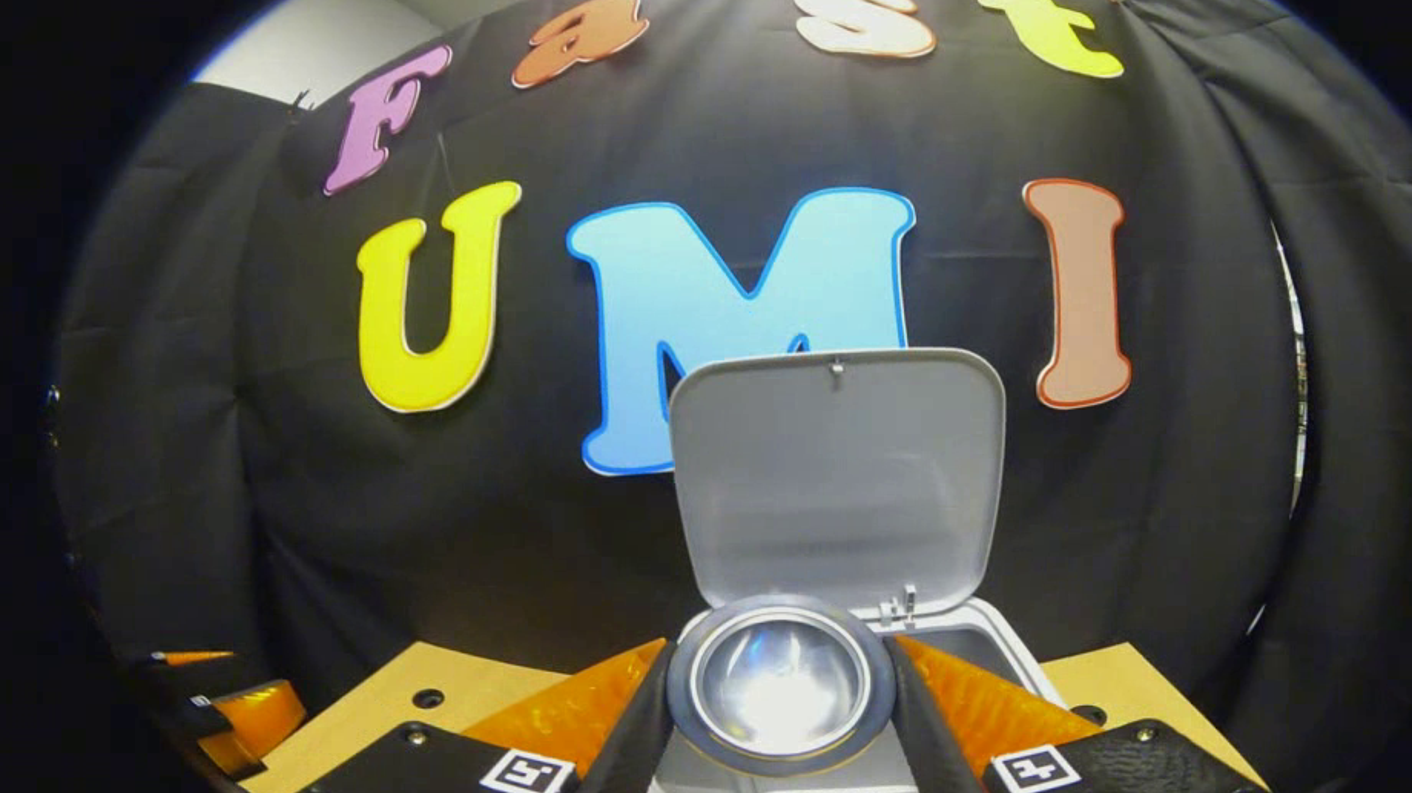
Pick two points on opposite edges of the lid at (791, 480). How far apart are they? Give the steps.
True span ≈ 18.6 cm
Edge pixels: (676, 480), (999, 480)
Apparent span = 999 - 676 = 323 px
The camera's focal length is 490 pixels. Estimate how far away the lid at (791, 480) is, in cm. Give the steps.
Distance = focal length × true span / apparent span = 490 × 18.6 / 323 = 28.2 cm
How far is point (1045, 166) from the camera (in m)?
0.413
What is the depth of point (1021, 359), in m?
0.454
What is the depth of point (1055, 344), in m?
0.448
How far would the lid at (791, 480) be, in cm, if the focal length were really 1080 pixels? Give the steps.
Distance = focal length × true span / apparent span = 1080 × 18.6 / 323 = 62.2 cm
